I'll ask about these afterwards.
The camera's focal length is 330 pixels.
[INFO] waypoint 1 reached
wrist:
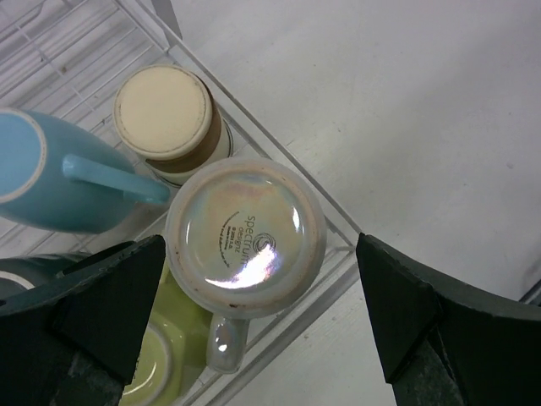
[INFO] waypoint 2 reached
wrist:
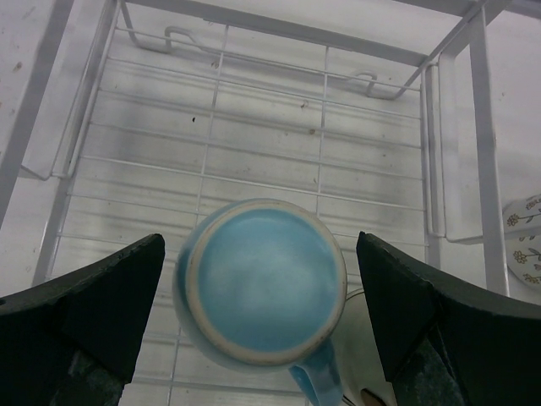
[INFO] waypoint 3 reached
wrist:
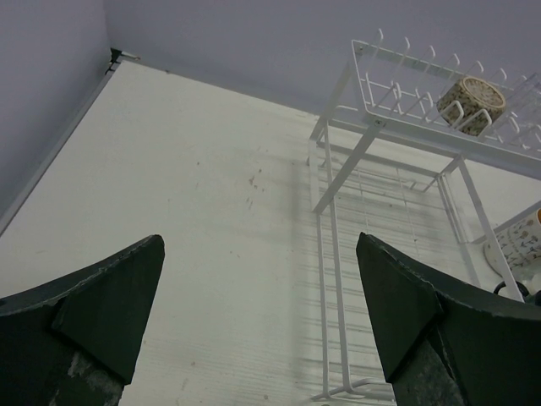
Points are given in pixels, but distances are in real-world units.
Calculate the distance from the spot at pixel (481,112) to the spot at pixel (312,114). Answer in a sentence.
It comes to 39.3 centimeters.
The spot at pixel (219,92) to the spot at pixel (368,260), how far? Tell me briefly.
About 61.9 centimeters apart.
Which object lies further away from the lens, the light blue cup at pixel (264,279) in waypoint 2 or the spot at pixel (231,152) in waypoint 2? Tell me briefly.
Looks like the spot at pixel (231,152) in waypoint 2.
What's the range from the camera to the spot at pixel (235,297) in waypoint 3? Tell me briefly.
Roughly 43.8 centimeters.
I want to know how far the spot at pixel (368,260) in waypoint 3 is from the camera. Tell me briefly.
Estimated at 13.8 centimeters.
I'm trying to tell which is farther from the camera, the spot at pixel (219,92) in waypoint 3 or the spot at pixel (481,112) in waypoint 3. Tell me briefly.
Farther: the spot at pixel (219,92) in waypoint 3
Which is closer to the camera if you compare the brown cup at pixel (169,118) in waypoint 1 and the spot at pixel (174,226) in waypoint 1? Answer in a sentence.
That's the spot at pixel (174,226) in waypoint 1.
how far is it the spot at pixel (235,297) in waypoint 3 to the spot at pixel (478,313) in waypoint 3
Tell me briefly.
Roughly 39.5 centimeters in a straight line.
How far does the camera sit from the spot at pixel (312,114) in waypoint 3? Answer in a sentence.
It's roughly 72.6 centimeters from the lens.
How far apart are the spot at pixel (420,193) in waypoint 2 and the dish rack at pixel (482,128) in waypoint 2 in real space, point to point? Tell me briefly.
Estimated: 10.5 centimeters.
